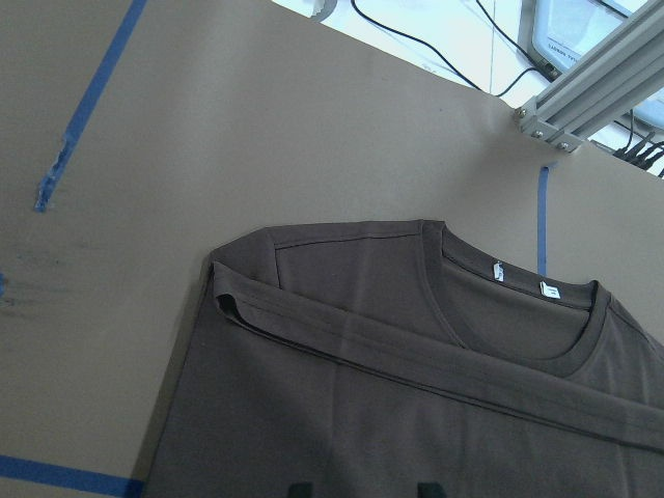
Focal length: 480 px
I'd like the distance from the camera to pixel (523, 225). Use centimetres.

That's 45.2 centimetres.

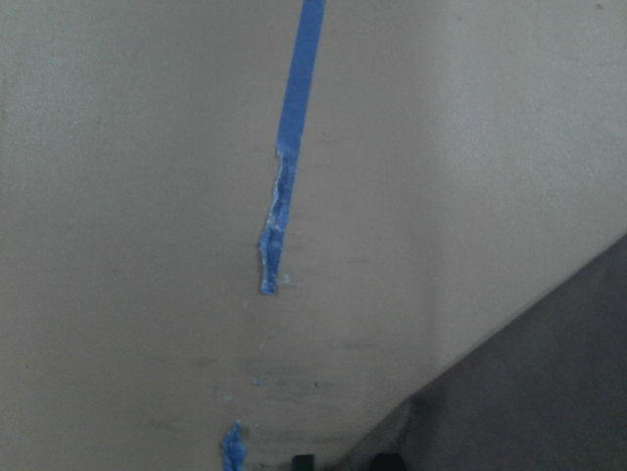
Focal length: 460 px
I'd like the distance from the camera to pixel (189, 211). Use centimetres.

That's 18.0 centimetres.

